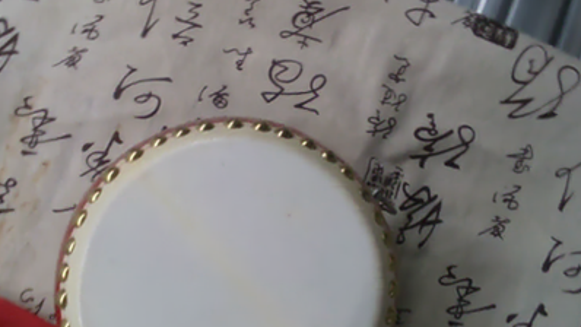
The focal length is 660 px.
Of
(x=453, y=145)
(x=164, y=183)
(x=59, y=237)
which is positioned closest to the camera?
(x=164, y=183)

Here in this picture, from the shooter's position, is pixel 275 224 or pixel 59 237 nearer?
pixel 275 224

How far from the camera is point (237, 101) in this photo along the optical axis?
1.394 feet

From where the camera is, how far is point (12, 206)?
404mm

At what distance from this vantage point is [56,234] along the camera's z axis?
1.326ft

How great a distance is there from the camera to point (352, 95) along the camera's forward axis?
42.6 cm

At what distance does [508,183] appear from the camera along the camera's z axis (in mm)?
433

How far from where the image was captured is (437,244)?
42.4cm

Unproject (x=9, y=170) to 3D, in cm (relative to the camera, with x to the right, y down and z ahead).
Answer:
(-17.6, 0.4, 40.7)

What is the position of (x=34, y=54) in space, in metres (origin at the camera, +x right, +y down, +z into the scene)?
(-0.164, -0.069, 0.418)

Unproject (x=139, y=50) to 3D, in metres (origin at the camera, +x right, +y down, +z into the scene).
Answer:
(-0.098, -0.073, 0.425)

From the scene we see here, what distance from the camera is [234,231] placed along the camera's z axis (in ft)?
0.994

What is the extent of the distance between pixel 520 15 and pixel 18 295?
378 mm

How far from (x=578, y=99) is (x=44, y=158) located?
0.343m

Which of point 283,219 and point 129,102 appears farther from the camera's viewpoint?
point 129,102

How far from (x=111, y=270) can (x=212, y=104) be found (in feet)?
0.516

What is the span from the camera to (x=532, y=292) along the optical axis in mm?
425

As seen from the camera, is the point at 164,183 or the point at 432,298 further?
the point at 432,298

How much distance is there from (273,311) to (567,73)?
260 millimetres

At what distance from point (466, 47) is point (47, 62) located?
0.269 meters

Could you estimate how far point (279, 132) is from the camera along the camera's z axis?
1.052ft

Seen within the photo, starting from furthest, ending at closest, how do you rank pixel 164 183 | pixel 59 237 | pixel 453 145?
pixel 453 145 > pixel 59 237 > pixel 164 183

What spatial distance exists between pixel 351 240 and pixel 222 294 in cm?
6.5
